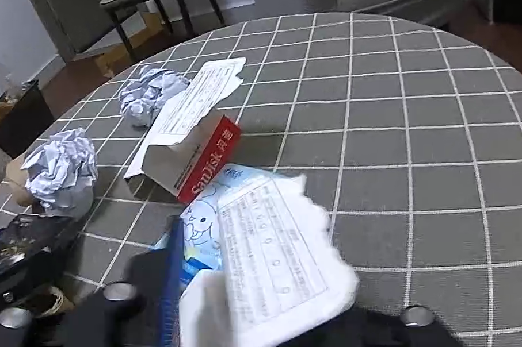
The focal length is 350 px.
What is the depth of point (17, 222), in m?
0.22
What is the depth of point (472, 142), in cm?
16.8
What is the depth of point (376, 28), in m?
0.30
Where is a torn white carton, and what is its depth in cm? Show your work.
Location: (204, 147)
Opposite edges: (163, 186), (241, 58)
Size in pixels = √((241 − 163)² + (186 − 58)²) = 150 px
Actual size ≈ 8.9 cm
Depth = focal length × actual size ÷ size in pixels = 350 × 8.9 ÷ 150 = 20.8 cm
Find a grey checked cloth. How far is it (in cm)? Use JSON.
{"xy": [453, 181], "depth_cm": 15.6}
